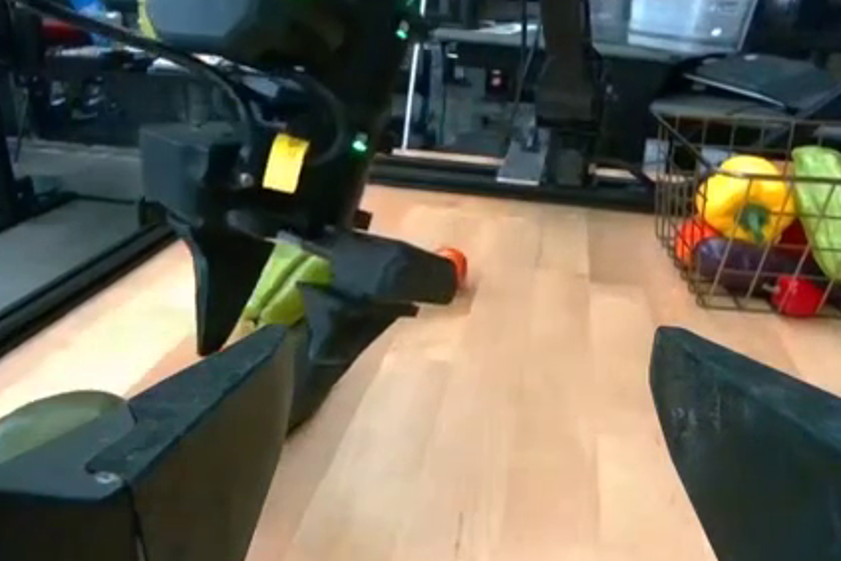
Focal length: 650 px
What would you say the width of the pepper at pixel 744,203 is? (Unit: centimetres) Round it. Just the number.
7

